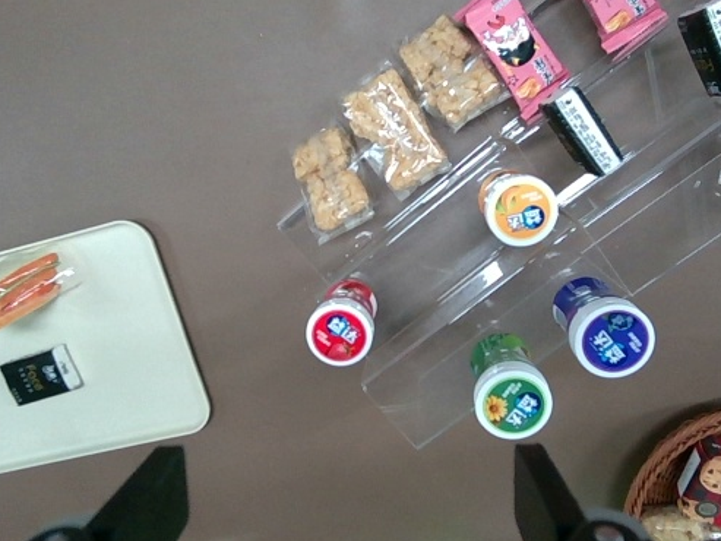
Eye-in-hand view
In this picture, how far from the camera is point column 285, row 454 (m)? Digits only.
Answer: 0.695
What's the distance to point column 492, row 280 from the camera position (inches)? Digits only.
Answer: 18.7
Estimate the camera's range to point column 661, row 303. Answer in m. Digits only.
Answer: 0.595
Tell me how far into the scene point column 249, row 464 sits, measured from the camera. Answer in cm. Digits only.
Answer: 70.5
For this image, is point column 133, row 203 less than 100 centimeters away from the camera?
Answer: Yes.
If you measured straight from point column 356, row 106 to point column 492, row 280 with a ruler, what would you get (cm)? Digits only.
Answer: 22.0
